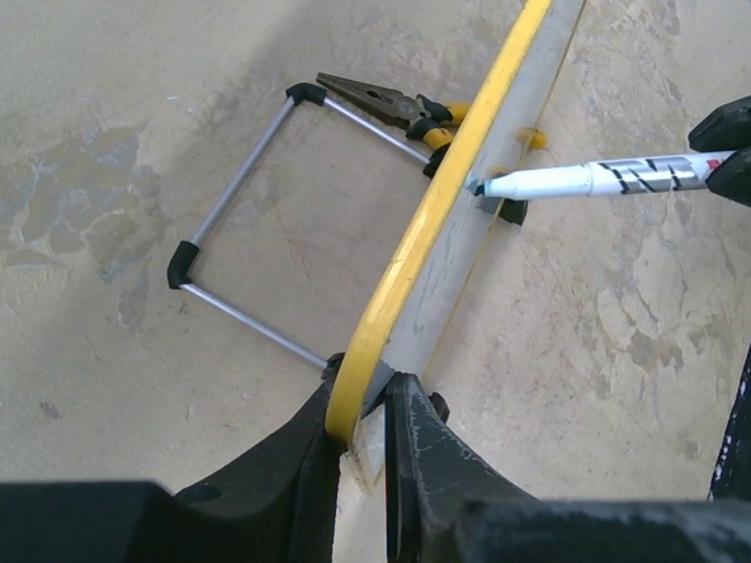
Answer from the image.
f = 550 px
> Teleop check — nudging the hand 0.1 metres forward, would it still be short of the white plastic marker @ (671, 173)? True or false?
false
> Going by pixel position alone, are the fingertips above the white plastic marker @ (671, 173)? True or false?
false
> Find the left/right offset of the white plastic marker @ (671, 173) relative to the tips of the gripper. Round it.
right: 3 inches
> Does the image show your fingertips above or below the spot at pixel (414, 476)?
above
